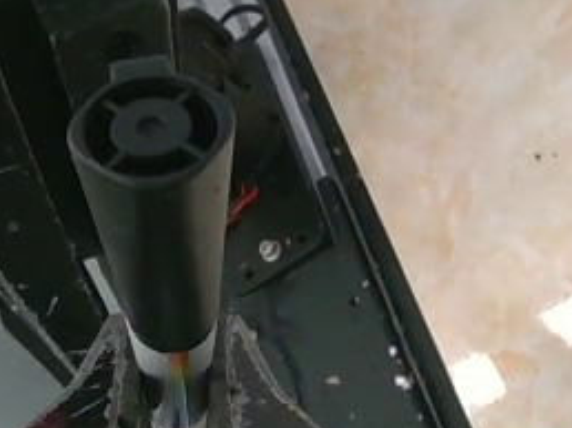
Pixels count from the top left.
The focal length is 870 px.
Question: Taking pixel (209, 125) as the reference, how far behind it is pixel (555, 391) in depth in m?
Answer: 0.316 meters.

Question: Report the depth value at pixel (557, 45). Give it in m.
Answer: 0.478 meters.

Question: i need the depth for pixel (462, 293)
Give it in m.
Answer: 0.448 meters.

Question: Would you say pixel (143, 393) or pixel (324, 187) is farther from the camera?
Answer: Pixel (324, 187).

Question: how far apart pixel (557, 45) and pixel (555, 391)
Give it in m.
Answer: 0.188 meters.

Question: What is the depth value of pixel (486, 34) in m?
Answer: 0.510 meters.

